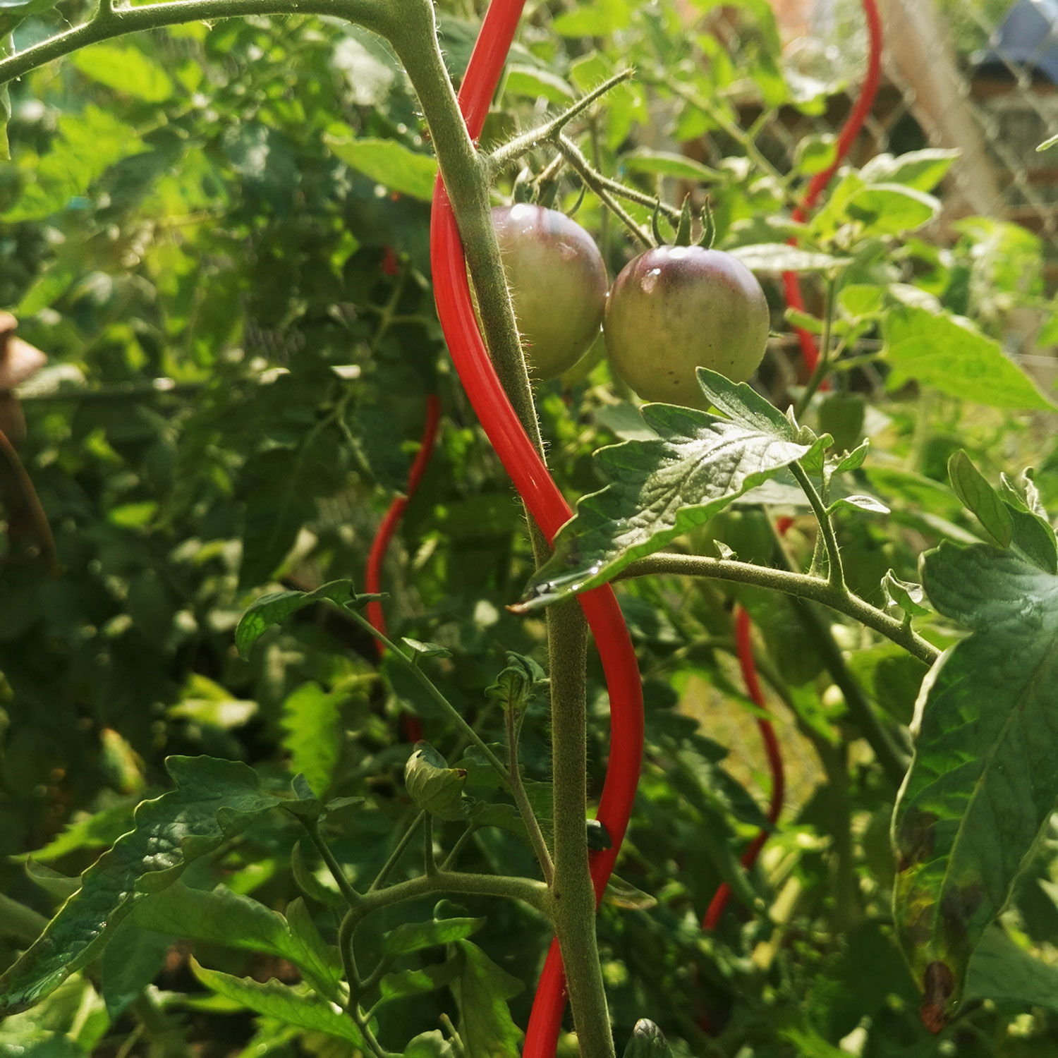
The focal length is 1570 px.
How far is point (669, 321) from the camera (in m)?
0.427
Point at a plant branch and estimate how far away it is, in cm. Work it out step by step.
Pixel: (787, 586)
Edge pixels: (632, 564), (939, 653)
Size in pixels = √((939 − 632)² + (653 − 564)²) = 320 px
Physical size ≈ 7.7 cm
Depth = focal length × physical size ÷ size in pixels = 1570 × 7.7 ÷ 320 = 37.8 cm
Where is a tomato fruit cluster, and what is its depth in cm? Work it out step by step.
Pixel: (636, 308)
Edge pixels: (505, 268), (763, 348)
Size in pixels = √((763 − 505)² + (348 − 268)²) = 270 px
Physical size ≈ 7.5 cm
Depth = focal length × physical size ÷ size in pixels = 1570 × 7.5 ÷ 270 = 43.6 cm
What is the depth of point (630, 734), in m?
0.405
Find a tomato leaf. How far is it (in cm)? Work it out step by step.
Pixel: (669, 484)
Edge pixels: (518, 607), (772, 406)
Size in pixels = √((772 − 518)² + (607 − 406)²) = 324 px
Physical size ≈ 7.0 cm
Depth = focal length × physical size ÷ size in pixels = 1570 × 7.0 ÷ 324 = 33.9 cm
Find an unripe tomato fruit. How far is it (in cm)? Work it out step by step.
Pixel: (551, 283)
Edge pixels: (534, 205), (568, 368)
Size in pixels = √((568 − 534)² + (368 − 205)²) = 167 px
Physical size ≈ 4.6 cm
Depth = focal length × physical size ÷ size in pixels = 1570 × 4.6 ÷ 167 = 43.2 cm
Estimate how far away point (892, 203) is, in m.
0.629
